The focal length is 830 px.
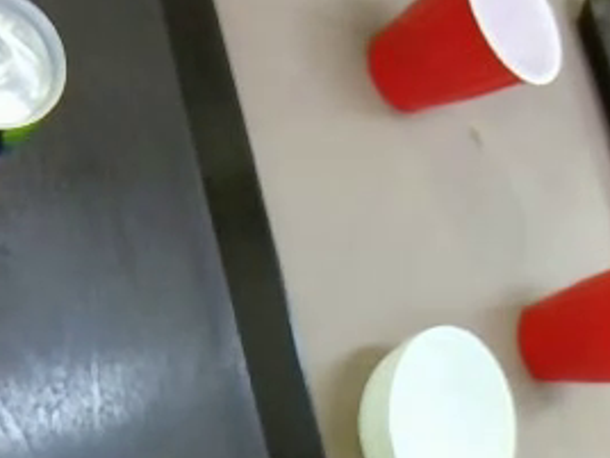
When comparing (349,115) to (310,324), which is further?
(349,115)

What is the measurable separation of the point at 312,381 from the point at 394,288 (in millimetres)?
96

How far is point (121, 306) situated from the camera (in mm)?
391

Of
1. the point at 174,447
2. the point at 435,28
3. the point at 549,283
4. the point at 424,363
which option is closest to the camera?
the point at 174,447

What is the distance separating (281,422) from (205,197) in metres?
0.126

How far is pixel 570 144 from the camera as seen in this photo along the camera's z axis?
2.418 ft

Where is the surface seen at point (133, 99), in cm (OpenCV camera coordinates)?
(-9.0, -7.0, 42.7)

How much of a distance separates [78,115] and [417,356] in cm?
22.4

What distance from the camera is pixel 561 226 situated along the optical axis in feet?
2.256

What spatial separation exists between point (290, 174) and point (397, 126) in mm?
116

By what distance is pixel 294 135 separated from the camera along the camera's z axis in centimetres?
50.1

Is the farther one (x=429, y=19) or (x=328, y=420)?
(x=429, y=19)

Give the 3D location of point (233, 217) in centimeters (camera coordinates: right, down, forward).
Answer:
(-3.8, -0.6, 43.7)

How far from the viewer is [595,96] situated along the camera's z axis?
0.802m

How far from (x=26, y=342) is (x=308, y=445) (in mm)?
155

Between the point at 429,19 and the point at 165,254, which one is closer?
the point at 165,254

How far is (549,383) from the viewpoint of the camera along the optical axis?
61.9cm

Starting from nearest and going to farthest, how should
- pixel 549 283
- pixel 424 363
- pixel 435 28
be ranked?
pixel 424 363 → pixel 435 28 → pixel 549 283

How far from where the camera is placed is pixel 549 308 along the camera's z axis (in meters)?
0.590

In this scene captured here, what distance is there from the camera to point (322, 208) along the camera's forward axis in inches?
19.69

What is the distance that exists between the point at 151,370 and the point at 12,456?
0.276 feet

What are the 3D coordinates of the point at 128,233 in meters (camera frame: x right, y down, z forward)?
(-0.087, 0.001, 0.404)

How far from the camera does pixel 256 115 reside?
0.483m
